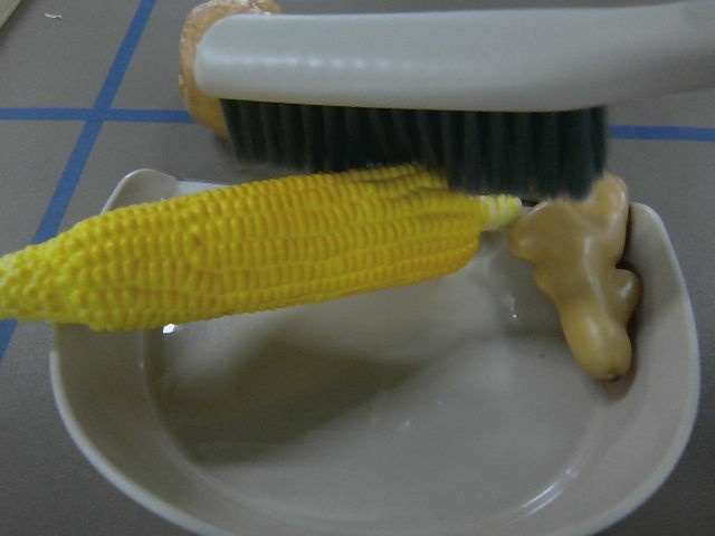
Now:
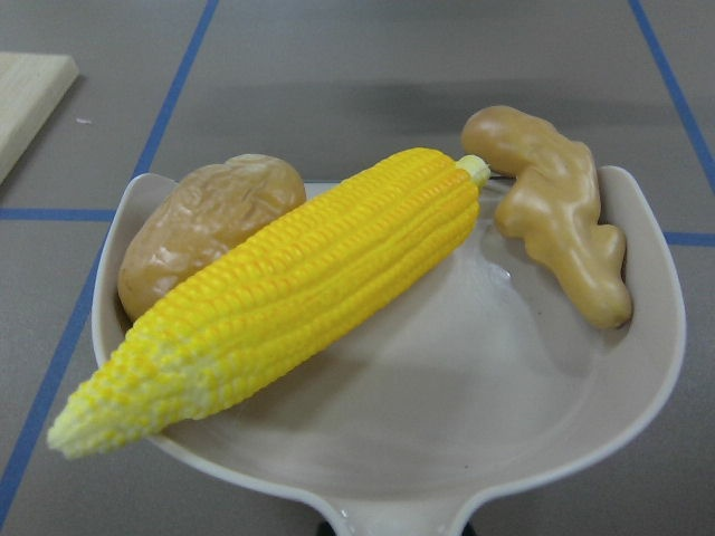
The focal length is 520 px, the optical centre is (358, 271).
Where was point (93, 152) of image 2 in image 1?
[64, 48]
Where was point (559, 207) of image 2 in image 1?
moved
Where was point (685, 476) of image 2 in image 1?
out of view
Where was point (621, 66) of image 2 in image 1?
out of view
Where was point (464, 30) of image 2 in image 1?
out of view
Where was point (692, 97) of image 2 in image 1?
out of view
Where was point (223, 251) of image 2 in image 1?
moved
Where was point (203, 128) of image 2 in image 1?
hidden
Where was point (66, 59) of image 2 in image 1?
out of view
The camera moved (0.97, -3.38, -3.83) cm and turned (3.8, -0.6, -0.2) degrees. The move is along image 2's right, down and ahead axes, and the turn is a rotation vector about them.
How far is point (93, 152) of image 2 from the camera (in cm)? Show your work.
Same point in image 1: (64, 48)
Lens distortion: small
Without the rotation = (64, 48) rotated by (-3.8, 0.6, 0.2) degrees = (79, 88)
Disparity in y = 88 - 152 = -64 px
Pixels from centre = 88 - 271 = -183 px
Depth = (focal length * move down - pixels from centre * move ahead) / disparity = (520 * (-3.38) - (-183) * (-3.83)) / (-64) = (-1757.6 - 700.89) / (-64) = -2458.49 / (-64) = 38.4 cm
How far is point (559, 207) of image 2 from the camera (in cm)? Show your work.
Same point in image 1: it moved, so can't triangulate
Depth by eye ≈ 23.0 cm
